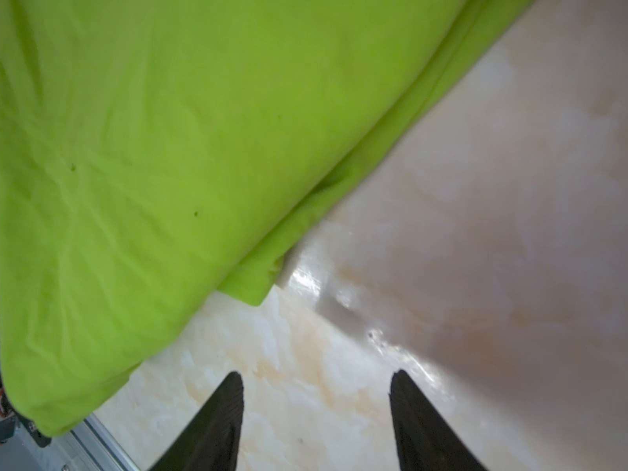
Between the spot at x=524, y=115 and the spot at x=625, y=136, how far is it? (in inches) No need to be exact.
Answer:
1
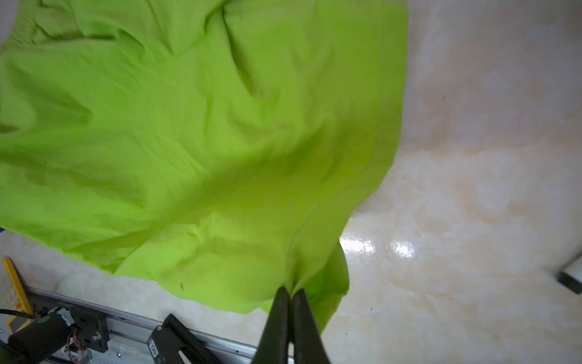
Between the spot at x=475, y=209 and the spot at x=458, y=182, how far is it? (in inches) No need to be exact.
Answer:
1
